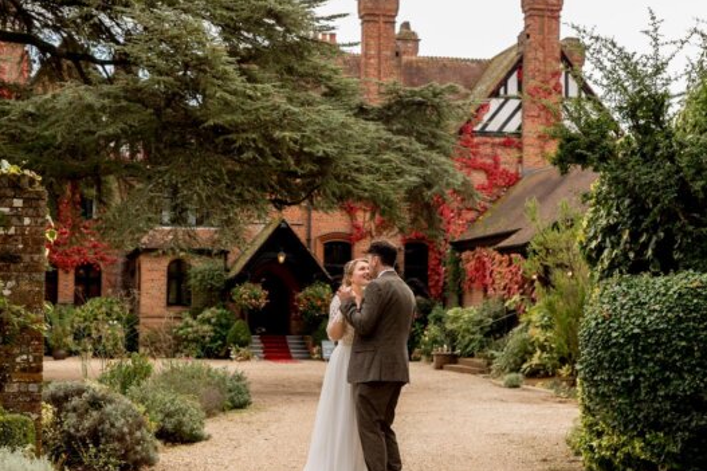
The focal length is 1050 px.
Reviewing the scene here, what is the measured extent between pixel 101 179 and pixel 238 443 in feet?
30.1

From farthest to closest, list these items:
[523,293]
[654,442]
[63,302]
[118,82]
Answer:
[63,302] → [523,293] → [118,82] → [654,442]

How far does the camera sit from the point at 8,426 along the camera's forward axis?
25.9ft

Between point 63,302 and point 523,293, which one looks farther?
point 63,302

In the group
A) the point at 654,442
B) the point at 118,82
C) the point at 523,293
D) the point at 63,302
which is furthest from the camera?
the point at 63,302

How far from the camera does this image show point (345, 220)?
34.8 metres

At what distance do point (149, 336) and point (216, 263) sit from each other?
393 centimetres

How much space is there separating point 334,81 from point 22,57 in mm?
6696

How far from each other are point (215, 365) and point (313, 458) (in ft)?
61.4

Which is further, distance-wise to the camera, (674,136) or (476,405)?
(476,405)

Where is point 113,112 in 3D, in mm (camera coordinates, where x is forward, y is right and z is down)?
(16737, -3835, -1970)

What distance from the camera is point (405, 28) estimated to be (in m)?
40.9

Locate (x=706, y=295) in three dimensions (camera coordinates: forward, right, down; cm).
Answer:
(885, 297, 51)

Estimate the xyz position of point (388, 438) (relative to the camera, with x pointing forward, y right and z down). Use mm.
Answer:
(8030, 267, 1554)

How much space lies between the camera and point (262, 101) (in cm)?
1680

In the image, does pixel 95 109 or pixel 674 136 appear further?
pixel 95 109

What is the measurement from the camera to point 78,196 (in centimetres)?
2069

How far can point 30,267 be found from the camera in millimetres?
8500

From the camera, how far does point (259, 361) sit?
29.4m

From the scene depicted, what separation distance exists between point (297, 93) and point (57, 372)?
7.73 metres

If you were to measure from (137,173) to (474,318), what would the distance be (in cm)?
1163

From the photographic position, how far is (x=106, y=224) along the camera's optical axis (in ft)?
56.3

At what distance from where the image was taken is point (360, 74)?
122 feet
